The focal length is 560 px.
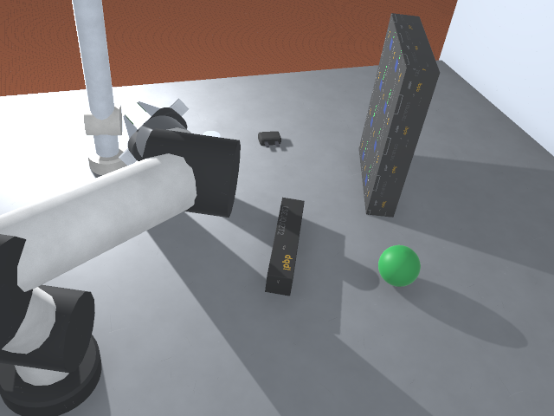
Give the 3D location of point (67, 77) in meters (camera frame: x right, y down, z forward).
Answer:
(-0.963, -0.600, 2.559)

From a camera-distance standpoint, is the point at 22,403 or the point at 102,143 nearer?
the point at 22,403

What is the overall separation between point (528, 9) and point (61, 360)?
119.6 cm

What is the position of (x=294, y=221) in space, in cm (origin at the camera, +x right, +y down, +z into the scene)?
(3.0, 2.3, 93.9)

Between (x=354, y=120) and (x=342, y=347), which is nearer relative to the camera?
(x=342, y=347)

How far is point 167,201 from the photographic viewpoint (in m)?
0.605

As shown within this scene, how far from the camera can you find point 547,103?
48.91 inches

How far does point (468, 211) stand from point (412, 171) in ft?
0.481

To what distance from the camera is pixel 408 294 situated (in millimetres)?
896

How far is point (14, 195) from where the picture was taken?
0.977m

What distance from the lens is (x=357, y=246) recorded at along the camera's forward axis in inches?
38.06

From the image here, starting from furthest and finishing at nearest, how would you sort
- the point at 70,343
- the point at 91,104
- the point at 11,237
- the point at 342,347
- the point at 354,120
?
1. the point at 354,120
2. the point at 91,104
3. the point at 342,347
4. the point at 70,343
5. the point at 11,237

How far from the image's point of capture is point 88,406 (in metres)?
0.701

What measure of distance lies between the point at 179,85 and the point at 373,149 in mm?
534

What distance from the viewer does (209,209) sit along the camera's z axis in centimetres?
65.8

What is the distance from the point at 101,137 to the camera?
997 mm

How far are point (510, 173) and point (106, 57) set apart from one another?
0.839 metres
